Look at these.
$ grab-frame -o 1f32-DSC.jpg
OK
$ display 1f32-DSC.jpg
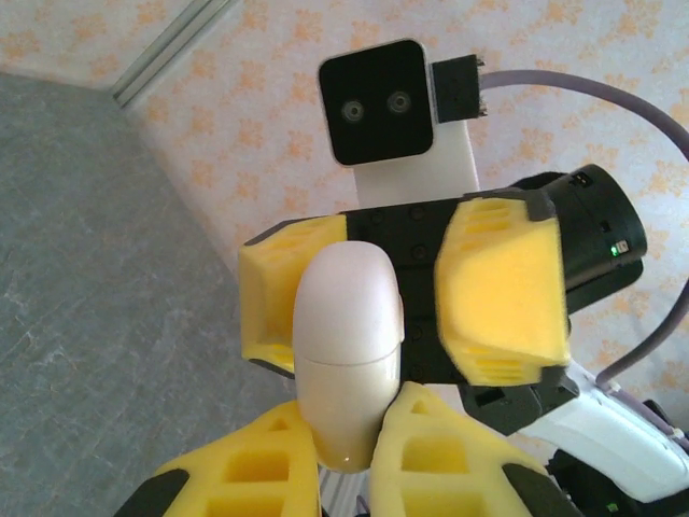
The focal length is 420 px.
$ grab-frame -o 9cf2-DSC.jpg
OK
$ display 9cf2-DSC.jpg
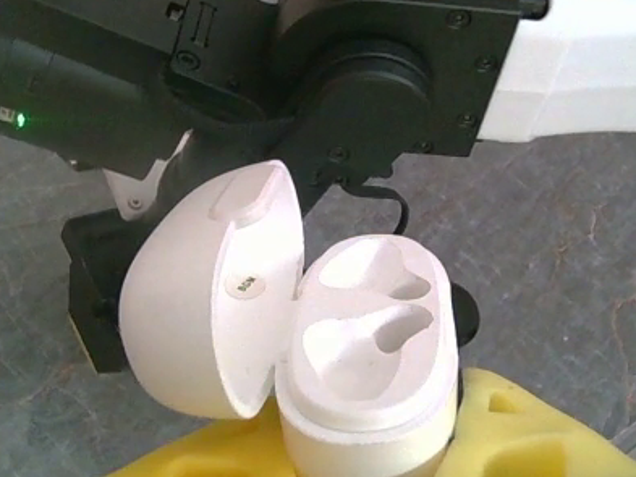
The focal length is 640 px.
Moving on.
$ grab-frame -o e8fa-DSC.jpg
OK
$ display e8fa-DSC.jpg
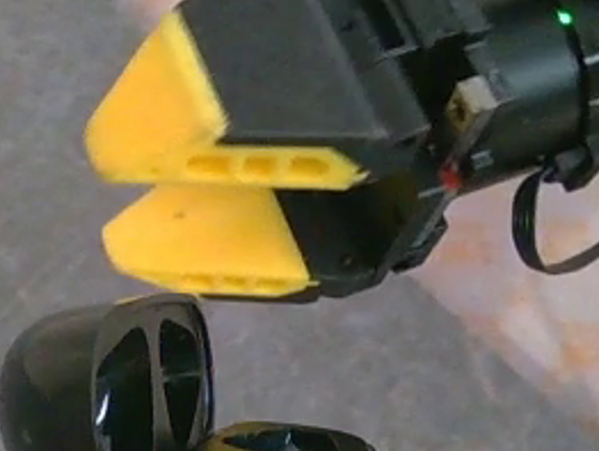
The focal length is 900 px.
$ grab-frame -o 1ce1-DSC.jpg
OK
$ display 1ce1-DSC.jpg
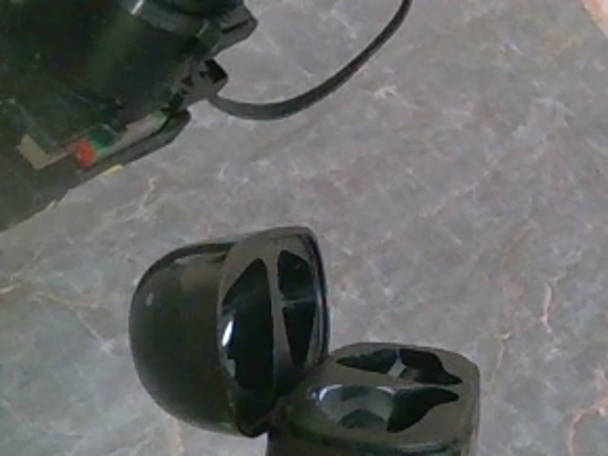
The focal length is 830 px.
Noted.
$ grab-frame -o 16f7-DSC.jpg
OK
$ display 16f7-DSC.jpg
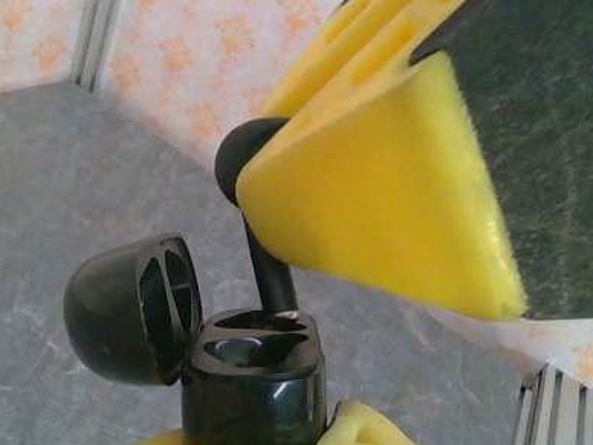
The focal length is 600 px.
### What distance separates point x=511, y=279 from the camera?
7.2 centimetres

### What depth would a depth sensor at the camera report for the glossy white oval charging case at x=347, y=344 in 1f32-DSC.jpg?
7.5 centimetres

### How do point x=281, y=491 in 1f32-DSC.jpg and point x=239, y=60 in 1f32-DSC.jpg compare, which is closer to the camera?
point x=281, y=491 in 1f32-DSC.jpg

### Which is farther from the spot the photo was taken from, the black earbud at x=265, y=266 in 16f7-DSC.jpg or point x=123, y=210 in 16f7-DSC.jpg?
point x=123, y=210 in 16f7-DSC.jpg

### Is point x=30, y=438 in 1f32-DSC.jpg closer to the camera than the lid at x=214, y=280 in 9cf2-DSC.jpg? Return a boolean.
false

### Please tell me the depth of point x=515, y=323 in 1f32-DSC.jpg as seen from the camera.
8.6 centimetres

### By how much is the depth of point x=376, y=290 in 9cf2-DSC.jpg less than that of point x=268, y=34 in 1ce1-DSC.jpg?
46.1 centimetres

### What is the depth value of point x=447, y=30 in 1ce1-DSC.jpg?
67.0 centimetres

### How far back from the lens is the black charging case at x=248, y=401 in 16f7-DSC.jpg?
7.8 centimetres

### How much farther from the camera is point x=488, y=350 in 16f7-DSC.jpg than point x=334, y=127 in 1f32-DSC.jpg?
58.8 centimetres

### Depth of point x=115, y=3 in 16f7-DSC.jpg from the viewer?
80.4 centimetres

